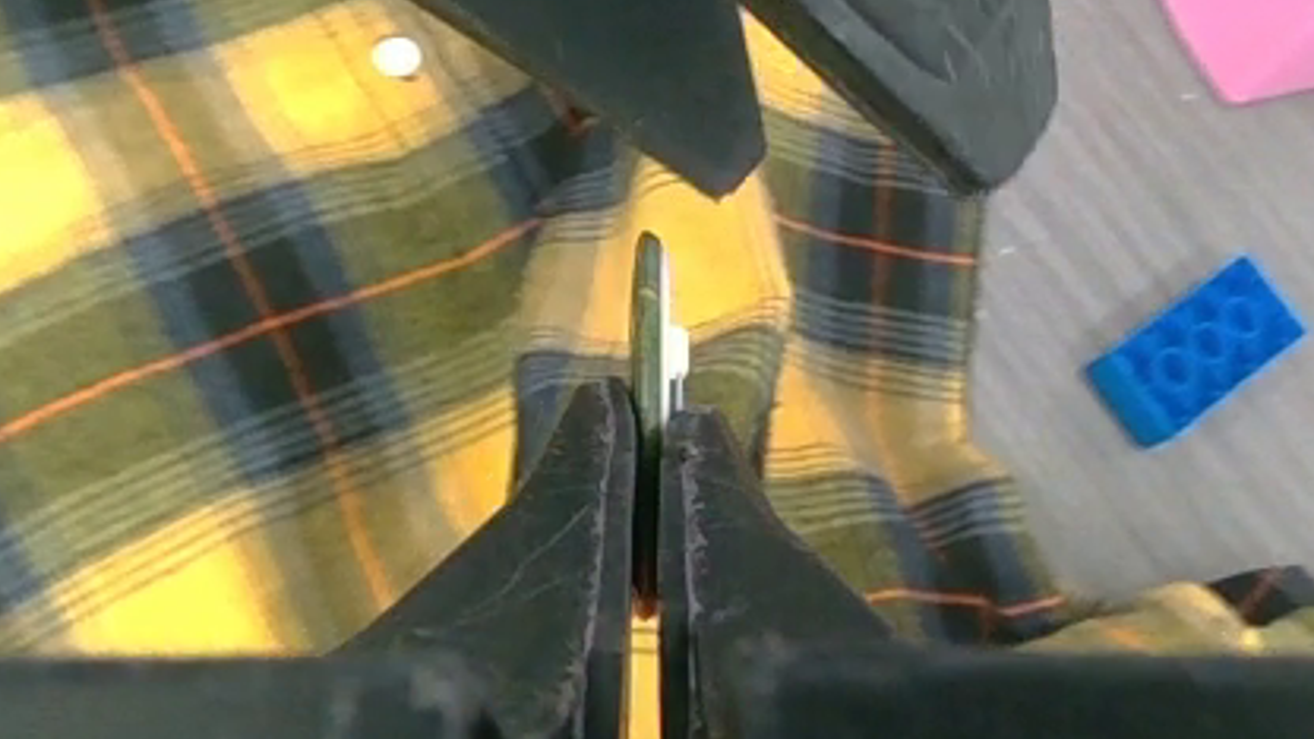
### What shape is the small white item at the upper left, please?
The small white item is round.

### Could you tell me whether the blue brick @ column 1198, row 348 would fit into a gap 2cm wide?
no

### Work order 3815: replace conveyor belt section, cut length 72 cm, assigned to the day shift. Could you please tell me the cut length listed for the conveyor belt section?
The listed cut length is 72 cm.

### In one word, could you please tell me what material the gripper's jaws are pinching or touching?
Fabric

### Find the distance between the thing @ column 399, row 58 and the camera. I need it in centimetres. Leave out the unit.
41.0

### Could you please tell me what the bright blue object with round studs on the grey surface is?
It is a toy building brick.

